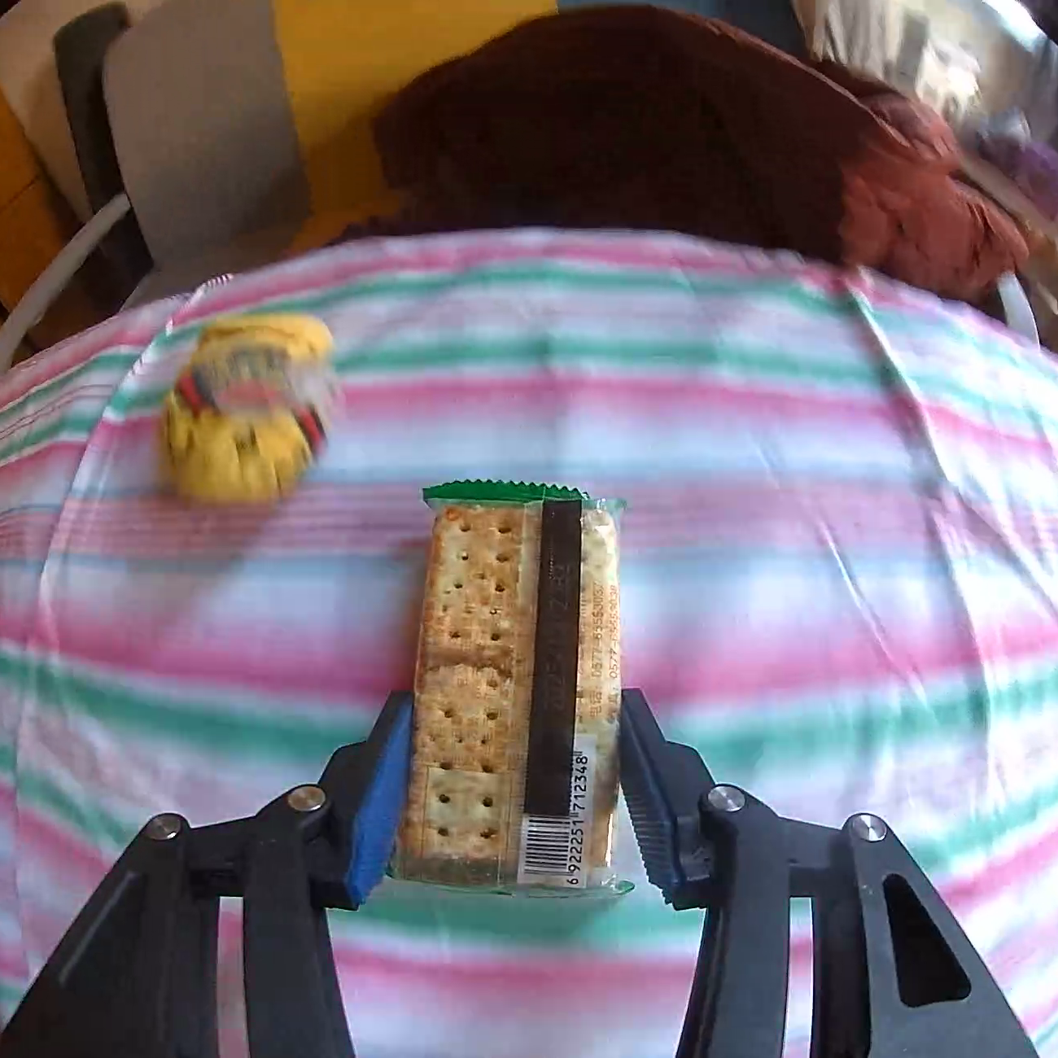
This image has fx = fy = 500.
Not the pixel distance, the real one: how far is the desk located at (882, 570) from the yellow wrapped snack located at (242, 411)?
20.1 centimeters
Is the cracker packet located at (516, 692) more than 3 centimeters in width? True or false?
True
Estimate the distance from the camera to the desk located at (882, 570).
13.3 centimeters
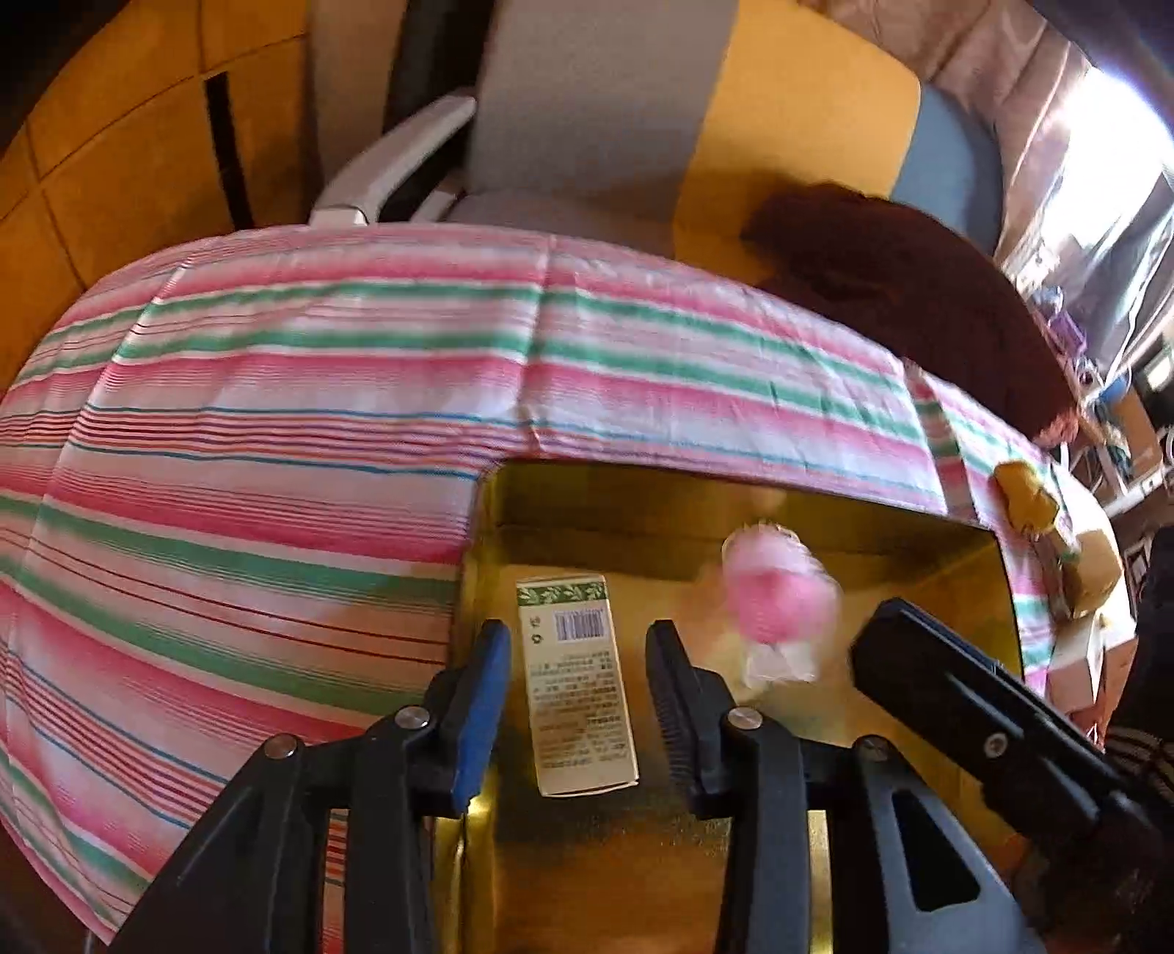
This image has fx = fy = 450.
Not the pixel distance, the real one: how far is the gold metal tin located at (947, 580) from the small white-and-green box located at (577, 683)?
23.6 centimeters
Is the small white-and-green box located at (577, 683) more than 6 centimeters in width? True or false?
False
Estimate the distance from the camera to the small white-and-green box located at (577, 683).
13.0 centimeters
